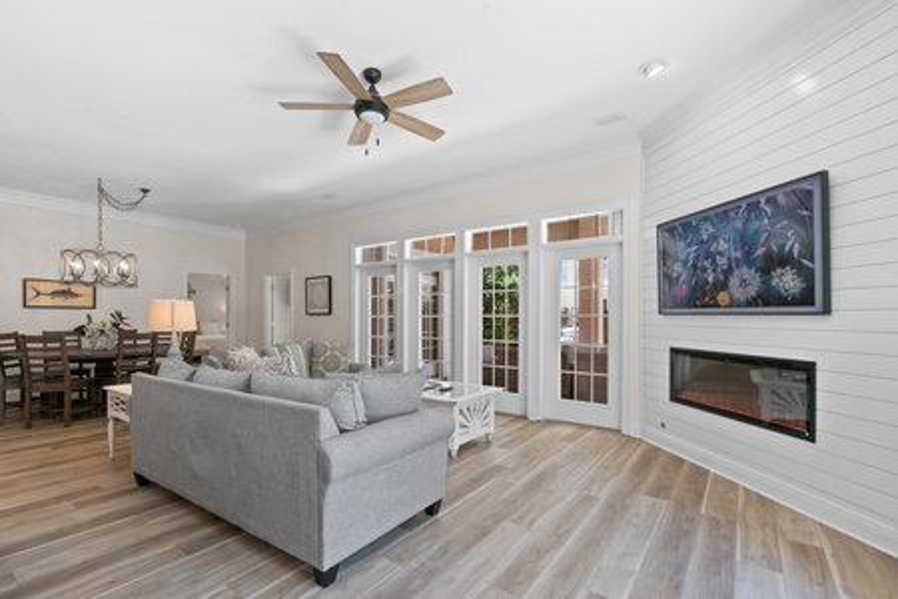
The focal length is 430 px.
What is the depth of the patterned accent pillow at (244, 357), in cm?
409.0
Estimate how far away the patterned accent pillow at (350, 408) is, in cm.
207.8
